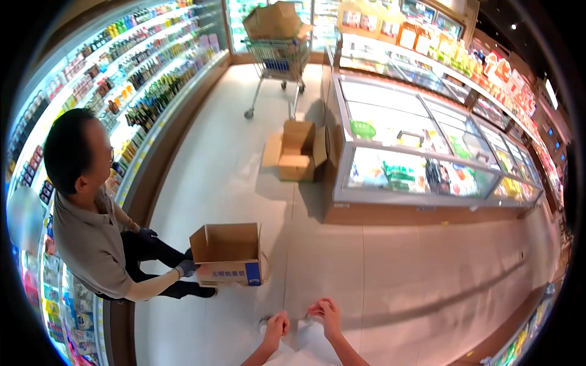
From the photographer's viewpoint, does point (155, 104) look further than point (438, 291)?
Yes

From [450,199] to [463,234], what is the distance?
0.899 meters

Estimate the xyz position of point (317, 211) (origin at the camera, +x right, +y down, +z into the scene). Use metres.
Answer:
(0.200, 0.191, 1.475)

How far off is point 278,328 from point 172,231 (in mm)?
1746

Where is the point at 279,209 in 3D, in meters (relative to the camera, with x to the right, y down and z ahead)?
(-0.098, 0.185, 1.526)

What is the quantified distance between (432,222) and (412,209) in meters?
0.425

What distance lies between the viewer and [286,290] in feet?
3.972

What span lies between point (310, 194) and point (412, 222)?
0.924m

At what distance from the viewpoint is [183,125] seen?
1.985 meters

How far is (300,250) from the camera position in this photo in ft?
4.495

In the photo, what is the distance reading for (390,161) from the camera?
102.5cm

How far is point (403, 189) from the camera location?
40.92 inches

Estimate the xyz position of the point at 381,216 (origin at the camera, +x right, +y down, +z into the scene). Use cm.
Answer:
(65.2, 21.4, 123.7)

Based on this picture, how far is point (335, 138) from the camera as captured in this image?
4.868 feet

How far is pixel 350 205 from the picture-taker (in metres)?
1.141

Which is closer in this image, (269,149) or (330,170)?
(330,170)

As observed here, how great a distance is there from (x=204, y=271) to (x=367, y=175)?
1.083 meters

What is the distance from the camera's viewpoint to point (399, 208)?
118.5 centimetres

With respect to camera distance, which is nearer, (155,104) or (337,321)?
(337,321)

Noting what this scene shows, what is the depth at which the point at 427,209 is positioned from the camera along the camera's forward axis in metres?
1.194

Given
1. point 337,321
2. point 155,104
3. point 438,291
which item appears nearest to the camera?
point 337,321

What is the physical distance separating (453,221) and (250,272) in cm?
189.6

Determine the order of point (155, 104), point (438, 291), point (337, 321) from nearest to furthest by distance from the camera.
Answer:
point (337, 321) < point (438, 291) < point (155, 104)
